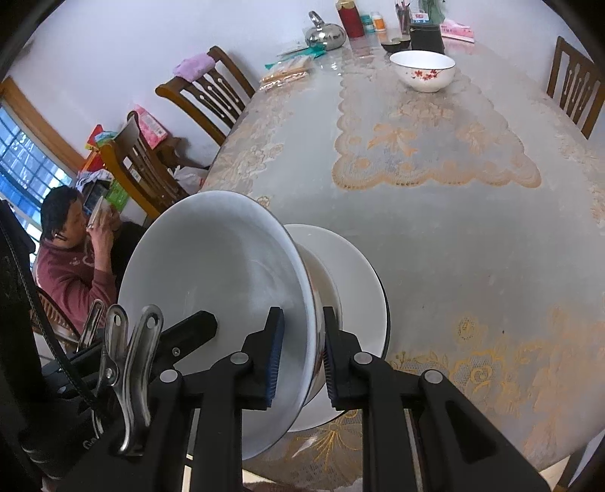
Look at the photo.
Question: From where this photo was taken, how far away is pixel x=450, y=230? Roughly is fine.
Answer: Around 20 cm

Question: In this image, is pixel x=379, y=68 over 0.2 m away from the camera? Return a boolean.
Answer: True

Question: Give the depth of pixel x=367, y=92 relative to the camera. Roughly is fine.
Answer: Around 36 cm

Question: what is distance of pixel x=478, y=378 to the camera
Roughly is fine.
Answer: Around 13 cm

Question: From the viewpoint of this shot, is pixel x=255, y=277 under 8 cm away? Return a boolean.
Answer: False

